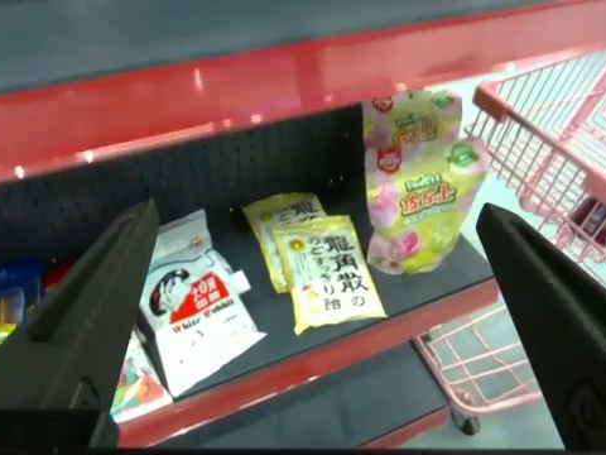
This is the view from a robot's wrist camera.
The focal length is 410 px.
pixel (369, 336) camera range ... 58.3 cm
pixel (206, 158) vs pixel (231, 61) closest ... Pixel (231, 61)
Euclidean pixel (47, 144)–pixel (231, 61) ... 10.9 cm
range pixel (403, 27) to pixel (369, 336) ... 42.3 cm
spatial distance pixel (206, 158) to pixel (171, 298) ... 21.8 cm
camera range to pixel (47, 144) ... 21.4 cm
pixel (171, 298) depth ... 54.8 cm
